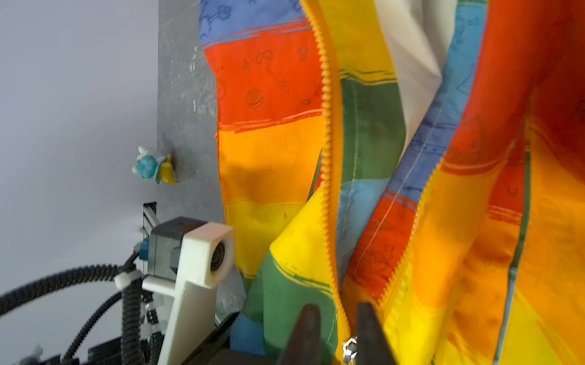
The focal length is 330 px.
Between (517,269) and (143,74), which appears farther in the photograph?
(143,74)

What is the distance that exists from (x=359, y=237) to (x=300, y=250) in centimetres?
3.3

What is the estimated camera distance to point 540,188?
0.391 ft

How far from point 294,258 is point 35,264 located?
609 mm

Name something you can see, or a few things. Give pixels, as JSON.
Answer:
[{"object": "silver slider", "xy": [349, 350]}]

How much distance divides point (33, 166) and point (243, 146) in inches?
18.93

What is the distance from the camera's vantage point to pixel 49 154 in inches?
22.59

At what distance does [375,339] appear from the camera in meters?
0.080

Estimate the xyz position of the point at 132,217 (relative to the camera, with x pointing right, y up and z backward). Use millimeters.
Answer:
(-292, -55, -687)

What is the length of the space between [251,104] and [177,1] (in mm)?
325

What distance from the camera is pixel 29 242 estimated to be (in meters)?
0.613

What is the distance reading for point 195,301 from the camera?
0.748 ft

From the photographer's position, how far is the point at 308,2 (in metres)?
0.137

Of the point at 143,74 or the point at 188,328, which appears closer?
the point at 188,328

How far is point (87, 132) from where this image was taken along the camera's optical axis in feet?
1.926

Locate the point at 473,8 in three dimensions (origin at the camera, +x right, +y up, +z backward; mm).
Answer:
(75, 68, -123)

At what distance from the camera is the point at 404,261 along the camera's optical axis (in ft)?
0.547

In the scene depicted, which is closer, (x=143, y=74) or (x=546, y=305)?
(x=546, y=305)
